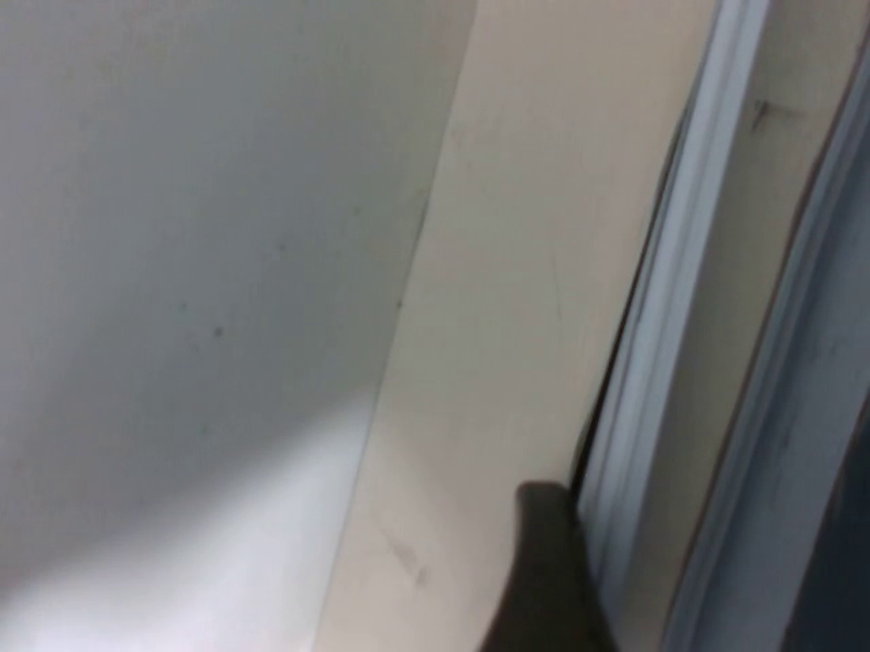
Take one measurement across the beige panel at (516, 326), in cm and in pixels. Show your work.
True size ≈ 3.5 cm
Opposite edges: (405, 298), (609, 350)
Size in the image = √((609 - 405)² + (350 - 298)²) = 211 px
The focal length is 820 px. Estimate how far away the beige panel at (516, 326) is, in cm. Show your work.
Depth = focal length × true size / size in the image = 820 × 3.5 / 211 = 13.6 cm
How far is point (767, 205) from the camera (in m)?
0.121
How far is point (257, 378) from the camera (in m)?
0.096
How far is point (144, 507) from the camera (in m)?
0.081
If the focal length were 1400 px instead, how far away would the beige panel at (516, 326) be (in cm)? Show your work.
Depth = focal length × true size / size in the image = 1400 × 3.5 / 211 = 23.2 cm
